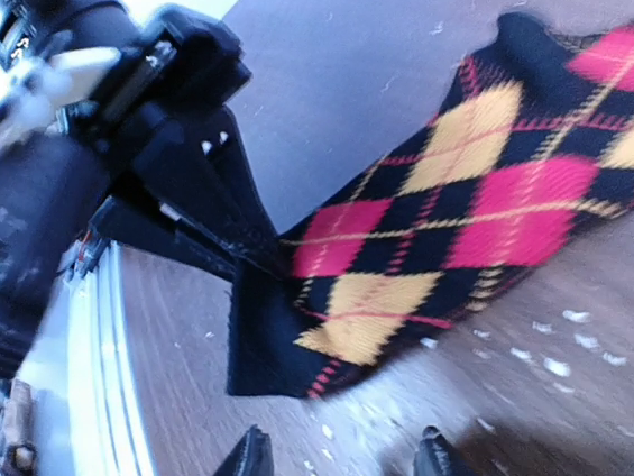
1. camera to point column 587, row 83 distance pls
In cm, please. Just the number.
10
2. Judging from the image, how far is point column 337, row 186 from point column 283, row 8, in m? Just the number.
0.30
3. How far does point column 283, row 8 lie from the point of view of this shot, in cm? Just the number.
36
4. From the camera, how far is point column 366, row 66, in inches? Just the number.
8
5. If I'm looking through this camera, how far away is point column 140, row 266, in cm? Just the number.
30
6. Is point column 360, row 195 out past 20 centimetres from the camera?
No.
